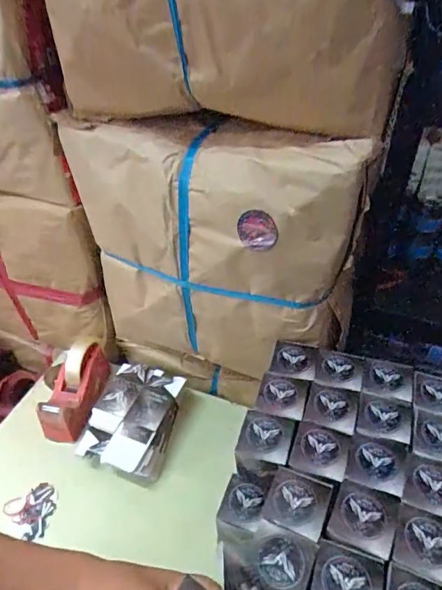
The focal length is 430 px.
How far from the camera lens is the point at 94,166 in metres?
0.576

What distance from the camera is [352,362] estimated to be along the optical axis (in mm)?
575

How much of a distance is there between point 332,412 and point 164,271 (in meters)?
0.294

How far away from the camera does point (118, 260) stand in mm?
649

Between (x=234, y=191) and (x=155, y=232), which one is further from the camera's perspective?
(x=155, y=232)

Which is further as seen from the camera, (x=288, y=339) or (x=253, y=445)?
(x=288, y=339)

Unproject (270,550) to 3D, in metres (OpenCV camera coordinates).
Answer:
(0.046, 0.240, 0.402)

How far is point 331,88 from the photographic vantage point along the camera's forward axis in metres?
0.411

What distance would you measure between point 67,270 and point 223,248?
32.0cm

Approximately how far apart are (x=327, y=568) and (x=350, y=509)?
0.062m

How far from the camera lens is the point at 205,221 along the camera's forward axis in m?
0.528

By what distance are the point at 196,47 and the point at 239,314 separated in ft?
1.069

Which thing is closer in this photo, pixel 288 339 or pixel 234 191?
pixel 234 191

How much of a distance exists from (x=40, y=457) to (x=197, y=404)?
276 mm

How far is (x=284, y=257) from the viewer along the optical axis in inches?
19.94

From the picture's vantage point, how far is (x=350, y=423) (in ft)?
1.647

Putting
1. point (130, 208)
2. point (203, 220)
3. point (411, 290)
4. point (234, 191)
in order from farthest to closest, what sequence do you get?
point (411, 290) → point (130, 208) → point (203, 220) → point (234, 191)

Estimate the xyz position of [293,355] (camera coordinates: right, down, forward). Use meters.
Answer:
(0.098, 0.082, 0.581)

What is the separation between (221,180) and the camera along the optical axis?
1.587 ft

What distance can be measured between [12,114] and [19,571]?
50.8 centimetres

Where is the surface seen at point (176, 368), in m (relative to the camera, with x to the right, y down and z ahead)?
(-0.084, 0.137, 0.794)

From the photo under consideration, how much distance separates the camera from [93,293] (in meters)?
0.747

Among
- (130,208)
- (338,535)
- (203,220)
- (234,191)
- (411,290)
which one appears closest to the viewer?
(338,535)
